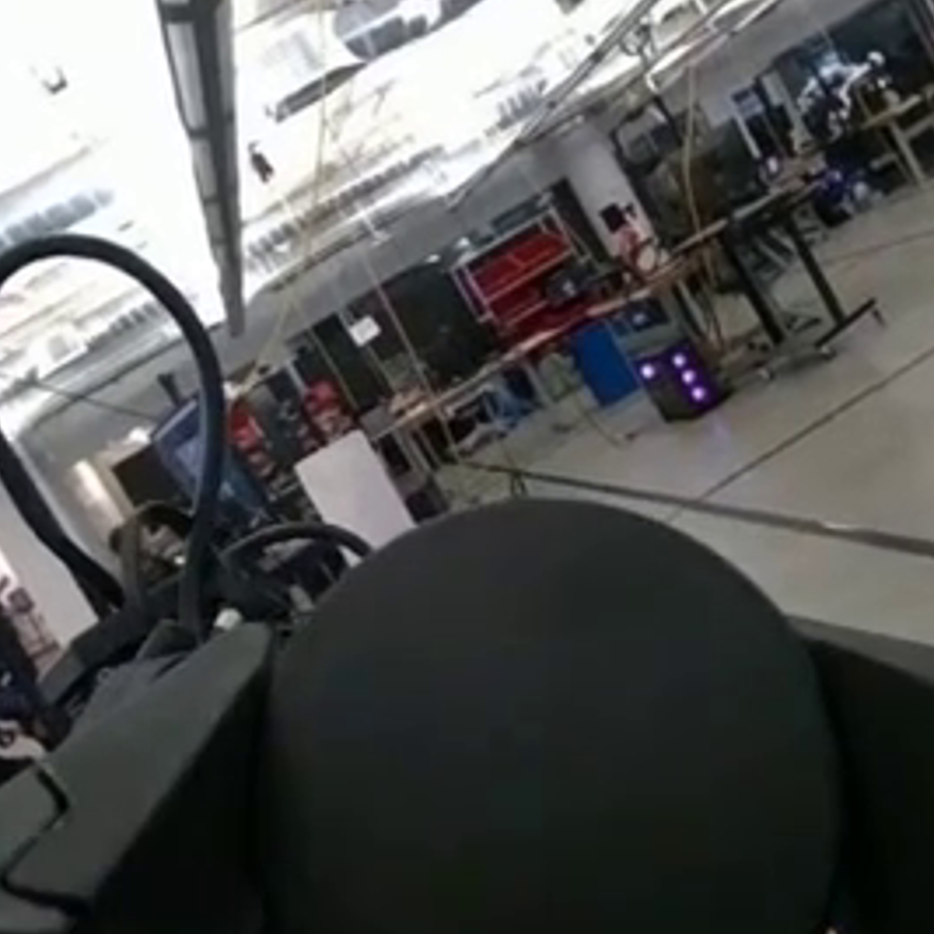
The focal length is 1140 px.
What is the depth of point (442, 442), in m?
5.95
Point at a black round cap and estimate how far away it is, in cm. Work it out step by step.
Location: (550, 823)
Edge pixels: (260, 802), (837, 802)
Span in pixels = 837 - 260 = 577 px
Actual span ≈ 4.3 cm
Distance = focal length · actual span / span in pixels = 1140 · 4.3 / 577 = 8.5 cm
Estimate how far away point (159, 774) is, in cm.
7.2
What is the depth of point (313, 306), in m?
5.60
